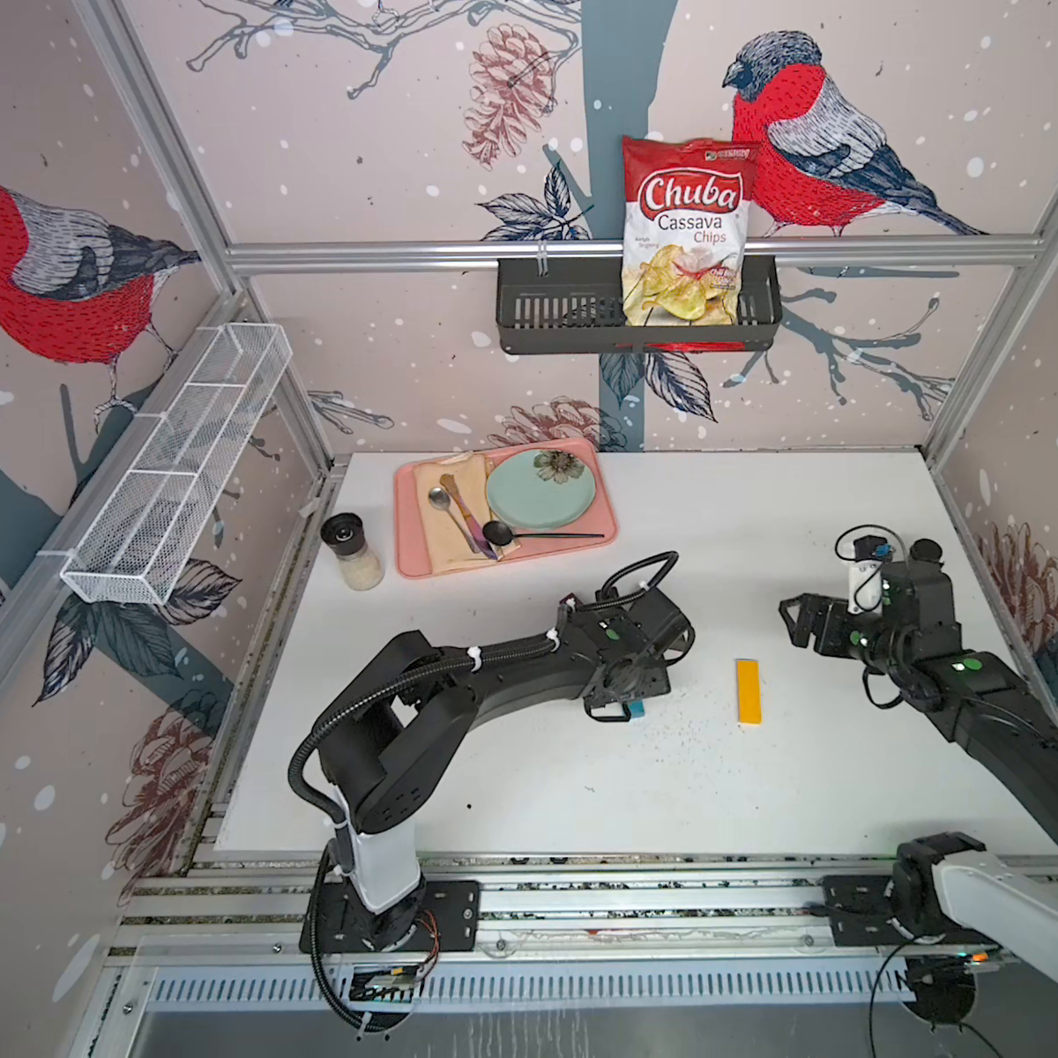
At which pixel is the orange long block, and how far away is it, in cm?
(750, 677), 94.3 cm
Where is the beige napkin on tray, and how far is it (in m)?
(451, 551), 1.077 m
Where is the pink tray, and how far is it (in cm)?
(599, 522), 112.2 cm
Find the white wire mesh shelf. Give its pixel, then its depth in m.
(130, 546), 0.709 m
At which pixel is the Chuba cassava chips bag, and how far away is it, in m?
(686, 199), 0.839 m
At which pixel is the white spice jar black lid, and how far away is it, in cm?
(359, 564), 101.2 cm
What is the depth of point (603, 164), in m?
0.88
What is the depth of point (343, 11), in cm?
75.0
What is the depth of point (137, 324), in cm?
80.1
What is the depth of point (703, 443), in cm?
125.3
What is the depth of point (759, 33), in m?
0.78
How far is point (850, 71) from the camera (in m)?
0.80
